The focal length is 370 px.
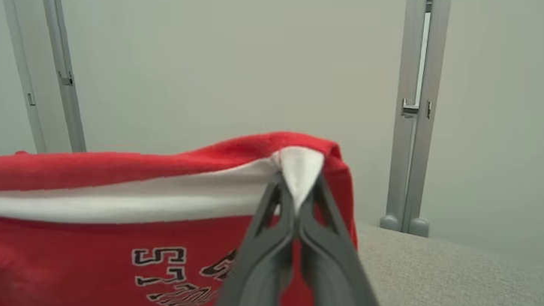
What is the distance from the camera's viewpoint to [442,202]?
2.085 feet

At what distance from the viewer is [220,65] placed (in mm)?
800

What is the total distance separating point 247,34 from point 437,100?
38.7 centimetres

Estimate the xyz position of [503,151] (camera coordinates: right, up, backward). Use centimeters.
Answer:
(36.9, 0.3, -57.4)

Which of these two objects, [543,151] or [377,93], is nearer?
[543,151]

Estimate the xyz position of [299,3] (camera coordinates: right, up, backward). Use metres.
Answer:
(0.051, 0.274, -0.670)

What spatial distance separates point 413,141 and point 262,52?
1.121 feet

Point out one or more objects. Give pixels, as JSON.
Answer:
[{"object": "garment", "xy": [51, 265]}]

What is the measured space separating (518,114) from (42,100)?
3.538 ft

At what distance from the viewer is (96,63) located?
951 millimetres

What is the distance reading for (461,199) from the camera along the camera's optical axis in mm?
623

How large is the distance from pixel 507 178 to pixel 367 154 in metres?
0.24

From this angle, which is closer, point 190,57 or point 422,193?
point 422,193

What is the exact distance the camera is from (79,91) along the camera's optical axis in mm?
1008

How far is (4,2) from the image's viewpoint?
0.87m

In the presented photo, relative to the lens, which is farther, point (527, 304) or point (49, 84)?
point (49, 84)

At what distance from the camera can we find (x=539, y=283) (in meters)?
0.38

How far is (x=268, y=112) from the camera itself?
0.78 m
